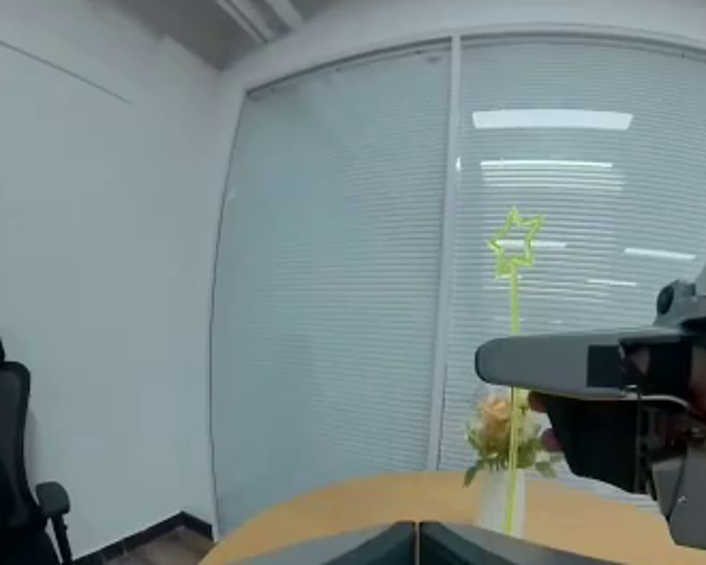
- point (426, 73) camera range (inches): 49.7
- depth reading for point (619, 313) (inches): 31.1
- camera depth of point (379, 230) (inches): 47.7
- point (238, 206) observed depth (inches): 62.3
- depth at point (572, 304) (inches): 34.0
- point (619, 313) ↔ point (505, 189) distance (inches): 21.7
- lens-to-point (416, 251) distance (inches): 44.6
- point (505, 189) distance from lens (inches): 40.6
